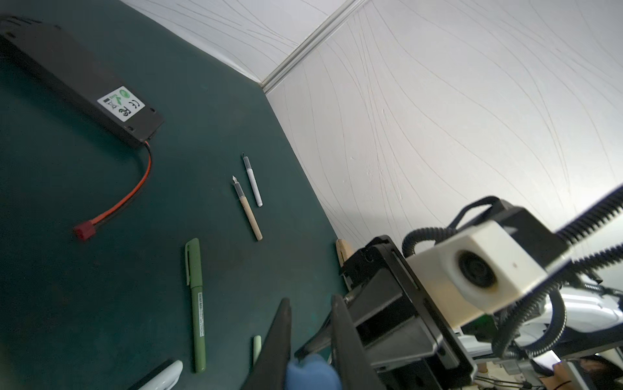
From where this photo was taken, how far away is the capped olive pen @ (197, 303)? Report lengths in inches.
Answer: 10.0
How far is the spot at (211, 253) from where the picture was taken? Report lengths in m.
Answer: 0.310
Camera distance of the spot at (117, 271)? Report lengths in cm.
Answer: 21.6
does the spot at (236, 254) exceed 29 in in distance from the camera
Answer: no
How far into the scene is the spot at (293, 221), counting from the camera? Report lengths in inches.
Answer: 21.0
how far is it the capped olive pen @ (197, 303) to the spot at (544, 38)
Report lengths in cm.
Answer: 90.1
